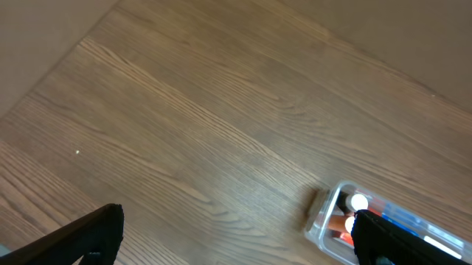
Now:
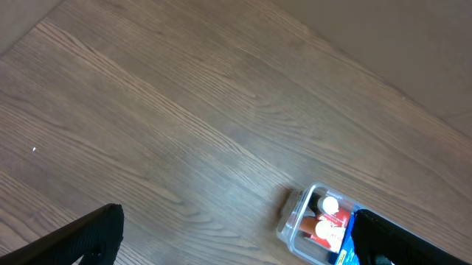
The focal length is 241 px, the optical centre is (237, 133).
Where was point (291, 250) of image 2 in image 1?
[321, 249]
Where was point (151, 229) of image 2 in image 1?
[182, 227]
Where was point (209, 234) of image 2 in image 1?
[237, 233]
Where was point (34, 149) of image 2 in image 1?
[77, 152]
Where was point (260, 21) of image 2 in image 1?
[281, 27]
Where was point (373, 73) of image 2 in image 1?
[398, 71]
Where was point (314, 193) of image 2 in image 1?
[342, 191]
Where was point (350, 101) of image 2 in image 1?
[375, 101]
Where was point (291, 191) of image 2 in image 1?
[318, 191]
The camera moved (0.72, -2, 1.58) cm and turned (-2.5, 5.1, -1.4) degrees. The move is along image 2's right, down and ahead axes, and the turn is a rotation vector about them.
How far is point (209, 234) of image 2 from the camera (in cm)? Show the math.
Same point in image 1: (237, 233)
Lens distortion: small
Without the rotation = (237, 233) rotated by (2.5, -5.1, 1.4) degrees = (213, 221)
Shift in y = 221 - 234 = -13 px
Pixels from centre = 221 - 133 = 88 px
Depth = (focal length * move down - pixels from centre * move ahead) / shift = (241 * (-2) - 88 * 1.58) / (-13) = (-482 - 139.04) / (-13) = -621.04 / (-13) = 47.8 cm
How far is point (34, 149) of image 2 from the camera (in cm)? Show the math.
Same point in image 1: (77, 152)
Lens distortion: small
Without the rotation = (77, 152) rotated by (2.5, -5.1, 1.4) degrees = (44, 138)
Shift in y = 138 - 149 = -11 px
Pixels from centre = 138 - 133 = 5 px
Depth = (focal length * move down - pixels from centre * move ahead) / shift = (241 * (-2) - 5 * 1.58) / (-11) = (-482 - 7.9) / (-11) = -489.9 / (-11) = 44.5 cm
